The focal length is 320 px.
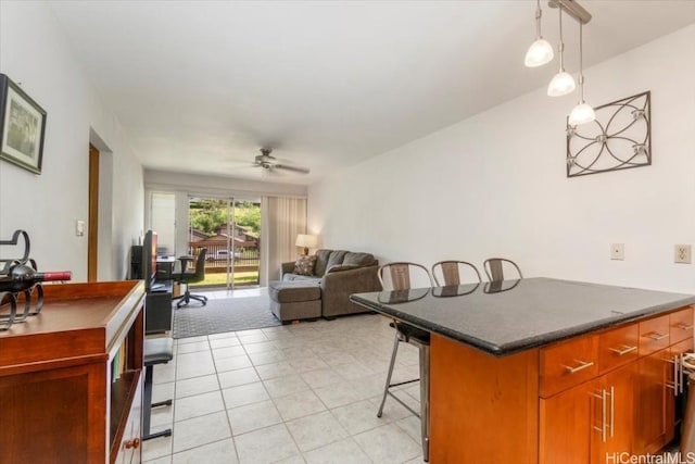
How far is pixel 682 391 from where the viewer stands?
180cm

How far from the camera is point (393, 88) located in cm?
279

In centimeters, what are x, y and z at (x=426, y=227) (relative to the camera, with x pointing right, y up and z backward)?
(101, 6, -407)

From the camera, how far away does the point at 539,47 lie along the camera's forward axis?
4.73ft

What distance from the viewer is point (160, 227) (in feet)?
21.2

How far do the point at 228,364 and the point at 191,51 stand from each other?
2.59 m

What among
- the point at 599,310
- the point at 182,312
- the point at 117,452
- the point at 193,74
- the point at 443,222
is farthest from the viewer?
the point at 182,312

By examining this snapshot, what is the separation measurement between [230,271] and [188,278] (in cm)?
176

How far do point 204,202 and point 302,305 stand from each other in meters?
4.04

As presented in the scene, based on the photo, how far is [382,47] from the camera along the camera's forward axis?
85.6 inches

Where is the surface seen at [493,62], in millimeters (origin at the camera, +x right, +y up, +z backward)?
(1091, 1266, -2367)

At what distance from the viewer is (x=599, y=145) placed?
2.41 metres

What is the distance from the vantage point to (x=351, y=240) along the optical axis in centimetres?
590

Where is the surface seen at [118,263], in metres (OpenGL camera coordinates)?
(-2.77, -0.38, -3.83)

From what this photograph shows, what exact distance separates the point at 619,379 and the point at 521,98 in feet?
8.13

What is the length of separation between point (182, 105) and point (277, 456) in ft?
10.3

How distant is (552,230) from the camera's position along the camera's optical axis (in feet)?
8.92

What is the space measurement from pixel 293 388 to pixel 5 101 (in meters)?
2.34

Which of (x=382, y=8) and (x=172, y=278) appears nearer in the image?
(x=382, y=8)

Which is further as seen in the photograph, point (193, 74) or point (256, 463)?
point (193, 74)

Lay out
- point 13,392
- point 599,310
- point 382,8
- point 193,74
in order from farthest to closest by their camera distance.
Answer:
point 193,74, point 382,8, point 599,310, point 13,392

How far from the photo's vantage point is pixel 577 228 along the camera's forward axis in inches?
100

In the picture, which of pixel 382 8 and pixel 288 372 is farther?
pixel 288 372
